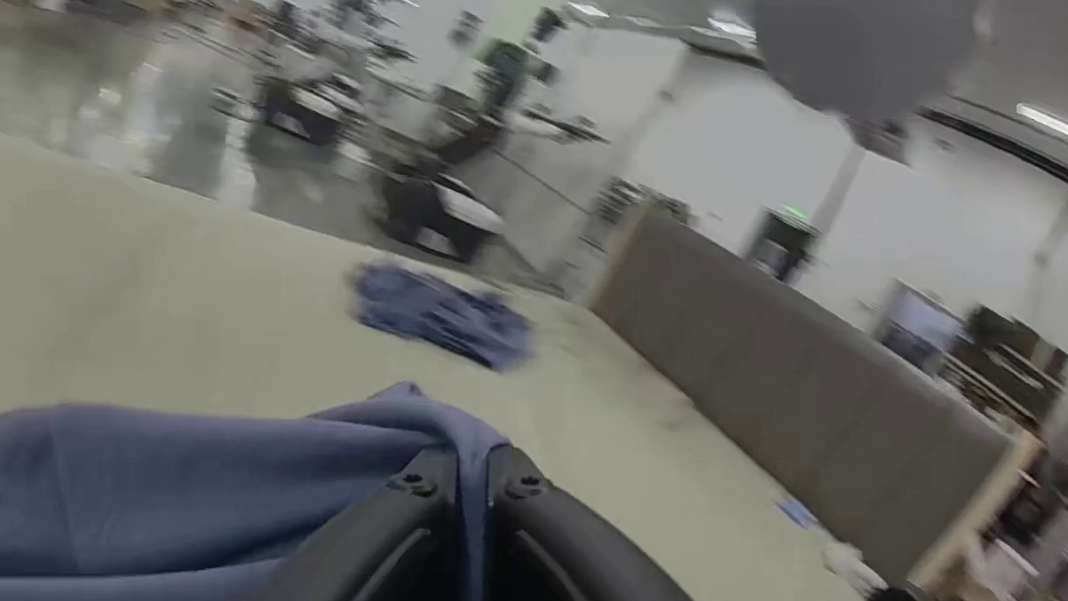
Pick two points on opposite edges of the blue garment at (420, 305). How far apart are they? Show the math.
Real span ≈ 33.0 cm
Endpoints: (355, 283), (530, 343)
Span in the image = √((530 - 355)² + (343 - 283)²) = 185 px
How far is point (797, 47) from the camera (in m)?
1.265
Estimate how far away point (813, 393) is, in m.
0.841
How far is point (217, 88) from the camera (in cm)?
408.7
